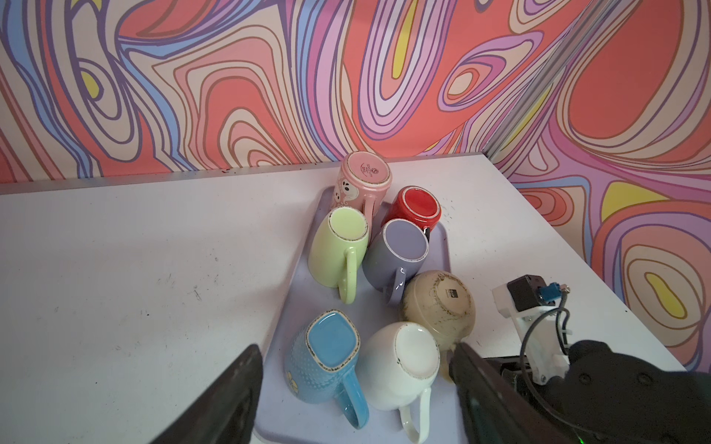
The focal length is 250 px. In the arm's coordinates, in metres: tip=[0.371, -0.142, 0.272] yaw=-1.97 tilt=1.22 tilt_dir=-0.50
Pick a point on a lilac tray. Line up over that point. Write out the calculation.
Lilac tray: pixel (290, 421)
Going straight down, the gripper lands at: (293, 428)
Error right in the picture ~ -0.005 m
Error up in the picture ~ 0.007 m
Picture right, in the arm's axes = (cos(yaw), sin(yaw)) = (cos(-1.97), sin(-1.97)) = (-0.389, -0.921)
Picture up, in the arm's axes = (-sin(yaw), cos(yaw)) = (0.921, -0.389)
Move = error right * picture right + error up * picture up = -0.005 * (-0.389, -0.921) + 0.007 * (0.921, -0.389) = (0.008, 0.002) m
Target = tip + move = (0.371, -0.142) + (0.008, 0.002) = (0.379, -0.140) m
Distance to move = sqrt(0.008**2 + 0.002**2) = 0.008 m
Lined up before the move (within 0.02 m)? 0.008 < 0.02, so yes
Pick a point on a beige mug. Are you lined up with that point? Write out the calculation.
Beige mug: pixel (438, 302)
Going straight down, the gripper lands at: (293, 428)
Error right in the picture ~ 0.157 m
Error up in the picture ~ 0.115 m
Picture right, in the arm's axes = (cos(yaw), sin(yaw)) = (cos(-1.97), sin(-1.97)) = (-0.389, -0.921)
Picture up, in the arm's axes = (-sin(yaw), cos(yaw)) = (0.921, -0.389)
Move = error right * picture right + error up * picture up = 0.157 * (-0.389, -0.921) + 0.115 * (0.921, -0.389) = (0.045, -0.189) m
Target = tip + move = (0.371, -0.142) + (0.045, -0.189) = (0.416, -0.331) m
Distance to move = sqrt(0.045**2 + (-0.189)**2) = 0.194 m
Lined up (within 0.02 m)? 0.194 >= 0.02, so no
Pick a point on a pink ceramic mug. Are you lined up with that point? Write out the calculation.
Pink ceramic mug: pixel (364, 182)
Going straight down, the gripper lands at: (293, 428)
Error right in the picture ~ 0.050 m
Error up in the picture ~ 0.264 m
Picture right, in the arm's axes = (cos(yaw), sin(yaw)) = (cos(-1.97), sin(-1.97)) = (-0.389, -0.921)
Picture up, in the arm's axes = (-sin(yaw), cos(yaw)) = (0.921, -0.389)
Move = error right * picture right + error up * picture up = 0.050 * (-0.389, -0.921) + 0.264 * (0.921, -0.389) = (0.224, -0.149) m
Target = tip + move = (0.371, -0.142) + (0.224, -0.149) = (0.595, -0.291) m
Distance to move = sqrt(0.224**2 + (-0.149)**2) = 0.269 m
Lined up (within 0.02 m)? 0.269 >= 0.02, so no
